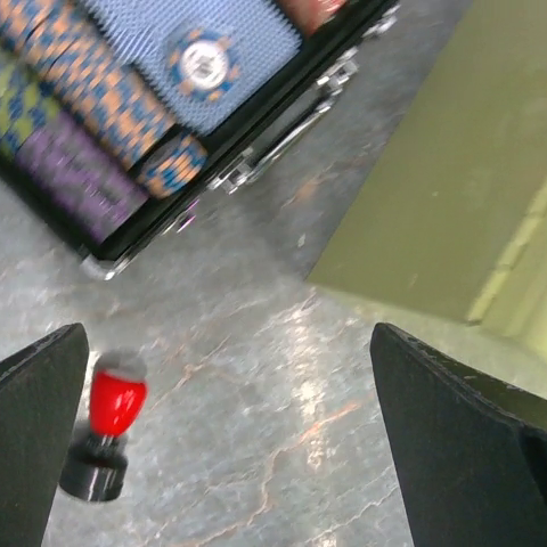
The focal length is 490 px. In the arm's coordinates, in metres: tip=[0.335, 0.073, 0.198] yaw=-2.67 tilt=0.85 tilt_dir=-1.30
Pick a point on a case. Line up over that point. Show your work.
Case: at (285, 107)
Spot straight below the gripper: (169, 286)
Gap right in the image: about 0.069 m
Gap up in the image: about 0.112 m
Image right, in the arm's axes = (cos(yaw), sin(yaw)) = (cos(-2.67), sin(-2.67)) = (-0.891, -0.454)
Image up, in the arm's axes = (-sin(yaw), cos(yaw)) = (0.454, -0.891)
Move = gap right * image right + gap up * image up = 0.069 * (-0.891, -0.454) + 0.112 * (0.454, -0.891) = (-0.011, -0.131) m
New position = tip + move = (0.335, 0.073) + (-0.011, -0.131) = (0.324, -0.058) m
Distance to move = sqrt((-0.011)^2 + (-0.131)^2) = 0.131 m
Already lined up (within 0.02 m)? 0.131 >= 0.02, so no
